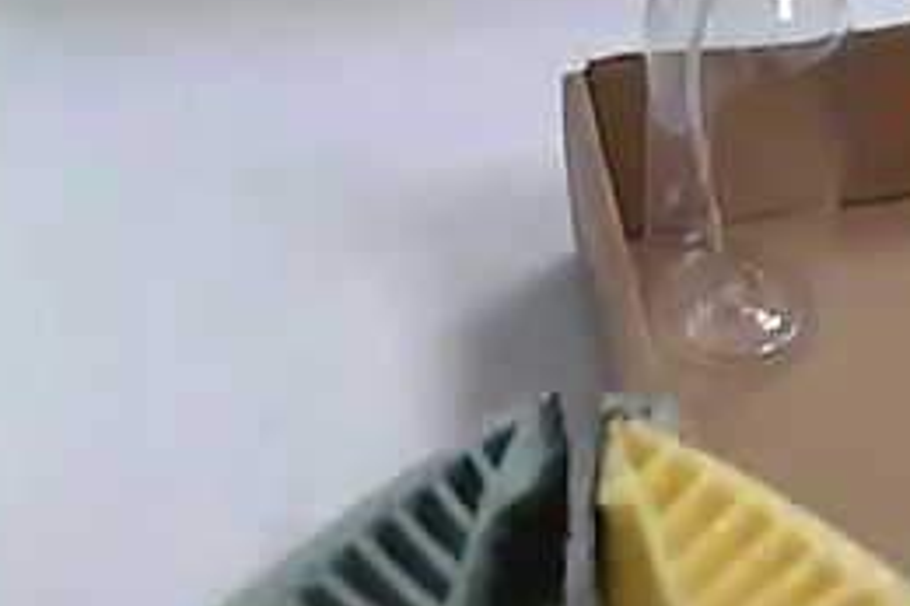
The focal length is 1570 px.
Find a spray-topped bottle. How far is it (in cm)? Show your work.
Location: (743, 8)
Edge pixels: (644, 29), (843, 46)
Size in the image = √((843 - 644)² + (46 - 29)²) = 200 px
Real size ≈ 4.5 cm
Depth = focal length × real size / size in the image = 1570 × 4.5 / 200 = 35.3 cm
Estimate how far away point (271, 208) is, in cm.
42.7
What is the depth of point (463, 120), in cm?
45.3
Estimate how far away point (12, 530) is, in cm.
35.1
